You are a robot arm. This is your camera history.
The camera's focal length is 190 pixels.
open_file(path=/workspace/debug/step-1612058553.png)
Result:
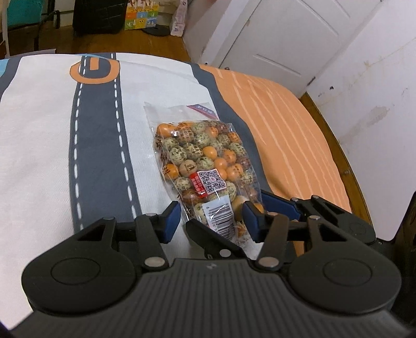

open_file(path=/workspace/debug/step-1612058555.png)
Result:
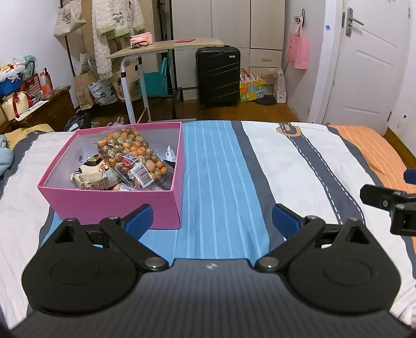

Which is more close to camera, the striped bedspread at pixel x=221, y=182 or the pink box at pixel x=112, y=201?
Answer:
That would be the pink box.
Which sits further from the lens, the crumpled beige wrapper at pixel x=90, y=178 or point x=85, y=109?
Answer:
The more distant is point x=85, y=109.
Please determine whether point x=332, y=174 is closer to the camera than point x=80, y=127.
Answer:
Yes
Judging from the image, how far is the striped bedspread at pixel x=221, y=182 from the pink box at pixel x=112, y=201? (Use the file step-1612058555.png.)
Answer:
It comes to 235 mm.
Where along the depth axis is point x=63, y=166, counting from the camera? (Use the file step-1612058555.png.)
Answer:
The camera is 354 mm from point x=63, y=166.
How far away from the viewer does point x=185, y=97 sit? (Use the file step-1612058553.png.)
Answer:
Maybe 257 mm.
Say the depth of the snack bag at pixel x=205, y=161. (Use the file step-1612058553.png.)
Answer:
Somewhere near 153 mm.
